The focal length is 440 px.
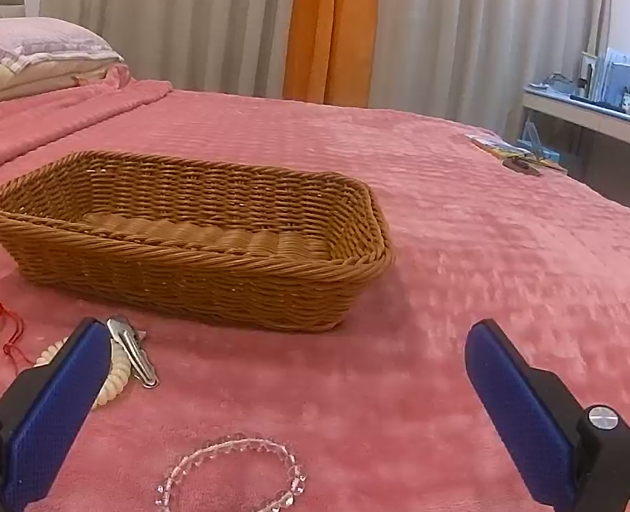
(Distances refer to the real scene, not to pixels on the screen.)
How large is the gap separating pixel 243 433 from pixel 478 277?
0.868 ft

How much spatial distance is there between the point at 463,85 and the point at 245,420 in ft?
7.17

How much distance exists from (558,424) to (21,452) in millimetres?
98

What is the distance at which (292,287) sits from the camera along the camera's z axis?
24.1 centimetres

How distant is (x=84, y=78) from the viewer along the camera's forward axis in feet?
3.56

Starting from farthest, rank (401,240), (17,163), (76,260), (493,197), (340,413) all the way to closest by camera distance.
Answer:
(493,197)
(17,163)
(401,240)
(76,260)
(340,413)

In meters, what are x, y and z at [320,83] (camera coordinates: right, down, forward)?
(0.031, -0.818, 1.974)

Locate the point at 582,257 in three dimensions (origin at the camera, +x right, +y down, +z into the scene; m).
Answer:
(0.316, 0.010, 0.448)

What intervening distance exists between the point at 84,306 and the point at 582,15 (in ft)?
8.79

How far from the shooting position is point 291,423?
207 mm

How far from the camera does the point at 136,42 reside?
72.63 inches

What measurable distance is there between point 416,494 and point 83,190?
1.225 feet

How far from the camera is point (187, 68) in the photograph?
1914 millimetres

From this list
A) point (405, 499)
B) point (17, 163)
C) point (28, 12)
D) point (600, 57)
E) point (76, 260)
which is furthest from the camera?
point (600, 57)

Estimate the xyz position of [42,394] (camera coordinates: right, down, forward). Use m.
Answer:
(-0.054, 0.029, 0.072)

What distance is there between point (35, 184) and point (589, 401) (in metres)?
0.44

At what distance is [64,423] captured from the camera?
0.08m

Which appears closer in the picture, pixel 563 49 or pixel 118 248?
pixel 118 248

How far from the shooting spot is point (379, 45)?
6.383ft

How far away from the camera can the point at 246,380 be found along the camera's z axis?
231mm

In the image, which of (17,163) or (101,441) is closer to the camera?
(101,441)

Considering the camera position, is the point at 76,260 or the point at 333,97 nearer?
the point at 76,260

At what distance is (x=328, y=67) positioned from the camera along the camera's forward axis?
1.95 meters
